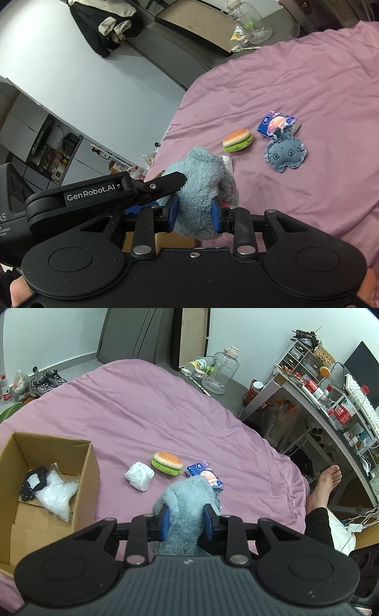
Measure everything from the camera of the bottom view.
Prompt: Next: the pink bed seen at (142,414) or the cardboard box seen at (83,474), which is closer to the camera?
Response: the cardboard box

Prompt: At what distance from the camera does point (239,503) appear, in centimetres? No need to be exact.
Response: 38 centimetres

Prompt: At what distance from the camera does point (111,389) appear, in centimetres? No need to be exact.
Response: 42 centimetres

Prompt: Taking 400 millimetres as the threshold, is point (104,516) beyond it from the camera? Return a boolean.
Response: false

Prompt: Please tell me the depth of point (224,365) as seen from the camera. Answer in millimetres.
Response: 637 millimetres

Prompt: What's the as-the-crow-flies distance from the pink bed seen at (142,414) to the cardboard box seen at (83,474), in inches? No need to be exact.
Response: 11 inches

